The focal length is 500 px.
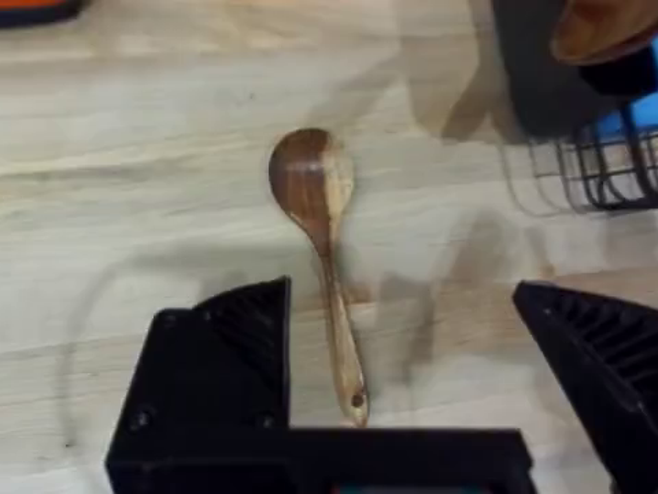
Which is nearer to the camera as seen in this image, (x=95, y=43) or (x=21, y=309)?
(x=21, y=309)

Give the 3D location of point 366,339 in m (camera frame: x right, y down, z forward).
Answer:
(0.030, 0.076, 0.412)

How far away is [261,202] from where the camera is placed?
0.41m

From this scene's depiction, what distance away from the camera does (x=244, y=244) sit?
1.318 ft

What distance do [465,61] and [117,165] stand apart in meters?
0.32

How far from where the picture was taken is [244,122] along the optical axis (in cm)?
41.4

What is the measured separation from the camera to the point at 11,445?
1.159ft

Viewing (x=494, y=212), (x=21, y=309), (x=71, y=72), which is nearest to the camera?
(x=21, y=309)

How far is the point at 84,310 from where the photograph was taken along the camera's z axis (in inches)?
14.69

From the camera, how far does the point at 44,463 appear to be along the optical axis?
35.6 cm

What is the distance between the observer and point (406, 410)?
0.41m

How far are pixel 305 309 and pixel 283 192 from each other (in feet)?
0.31

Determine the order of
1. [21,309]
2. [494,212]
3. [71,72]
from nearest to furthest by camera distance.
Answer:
[21,309] < [71,72] < [494,212]

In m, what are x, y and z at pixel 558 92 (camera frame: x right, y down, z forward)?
(0.158, -0.106, 0.359)

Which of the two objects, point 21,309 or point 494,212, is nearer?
point 21,309

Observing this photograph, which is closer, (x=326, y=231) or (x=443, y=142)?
(x=326, y=231)

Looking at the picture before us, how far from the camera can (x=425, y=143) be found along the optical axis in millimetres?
441

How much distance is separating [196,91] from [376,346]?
0.847ft

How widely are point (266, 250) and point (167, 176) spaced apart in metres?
0.10

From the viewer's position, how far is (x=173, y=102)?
0.41 meters

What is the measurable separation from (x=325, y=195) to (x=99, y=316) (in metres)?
0.20

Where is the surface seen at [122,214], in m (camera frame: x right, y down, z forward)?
(-0.164, -0.026, 0.387)

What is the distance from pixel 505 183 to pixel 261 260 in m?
0.22
